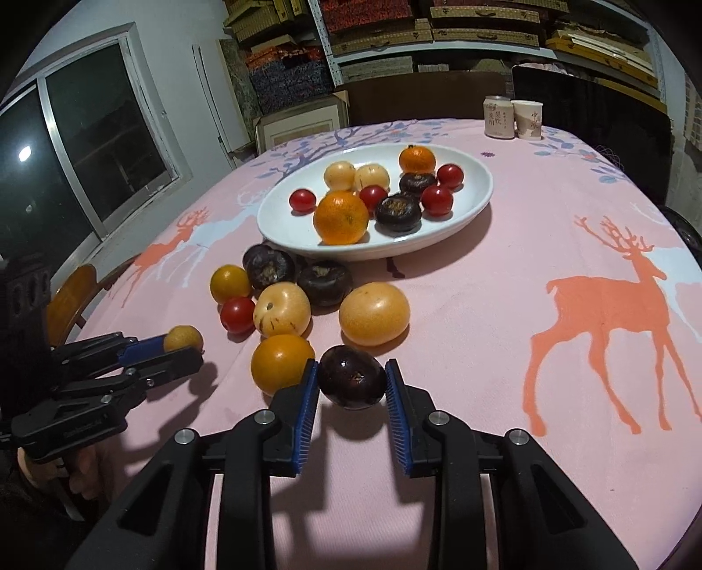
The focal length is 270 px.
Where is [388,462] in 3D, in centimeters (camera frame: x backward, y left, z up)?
(-11.6, -1.8, -8.1)

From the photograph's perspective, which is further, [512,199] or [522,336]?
[512,199]

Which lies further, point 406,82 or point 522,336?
point 406,82

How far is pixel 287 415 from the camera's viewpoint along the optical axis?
8.2cm

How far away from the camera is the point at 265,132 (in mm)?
1399

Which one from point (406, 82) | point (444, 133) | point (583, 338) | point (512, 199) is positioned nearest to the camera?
point (583, 338)

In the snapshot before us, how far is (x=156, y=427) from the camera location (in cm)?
14.8

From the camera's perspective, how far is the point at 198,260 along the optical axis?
30.7cm

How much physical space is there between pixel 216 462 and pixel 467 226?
25.4cm

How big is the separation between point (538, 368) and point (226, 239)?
0.361 metres

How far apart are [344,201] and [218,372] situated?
0.166m

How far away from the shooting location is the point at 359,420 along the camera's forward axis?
136mm

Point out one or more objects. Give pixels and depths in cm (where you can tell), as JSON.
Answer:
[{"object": "dark purple fruit", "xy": [351, 382], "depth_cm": 10.5}, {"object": "wooden chair", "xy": [70, 303]}]

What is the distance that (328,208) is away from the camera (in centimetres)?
21.0

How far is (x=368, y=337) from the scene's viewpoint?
156 mm

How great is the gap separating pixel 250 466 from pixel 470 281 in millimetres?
180

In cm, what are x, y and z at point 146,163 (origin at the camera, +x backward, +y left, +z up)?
(-104.6, 117.1, 76.8)

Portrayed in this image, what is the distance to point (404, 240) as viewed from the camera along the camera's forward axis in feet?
0.592
